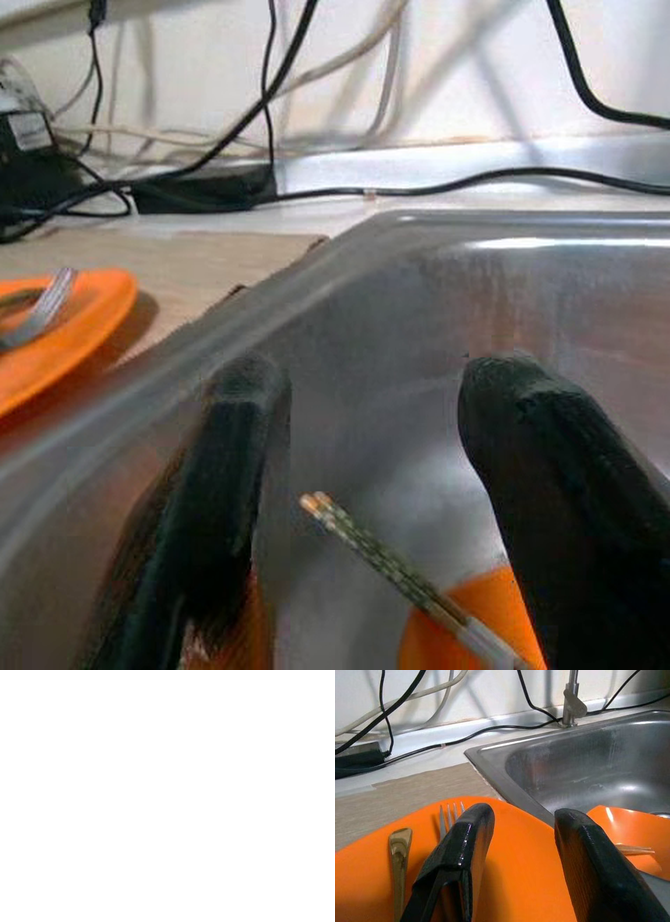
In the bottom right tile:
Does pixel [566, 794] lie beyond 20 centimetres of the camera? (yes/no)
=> yes
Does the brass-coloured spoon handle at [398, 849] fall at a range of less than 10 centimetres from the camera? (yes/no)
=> no
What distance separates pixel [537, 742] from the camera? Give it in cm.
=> 42.7 centimetres
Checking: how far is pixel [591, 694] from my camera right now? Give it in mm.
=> 556 millimetres
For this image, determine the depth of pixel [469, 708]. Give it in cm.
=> 44.5 centimetres
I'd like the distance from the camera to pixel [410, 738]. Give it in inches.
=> 16.1 inches
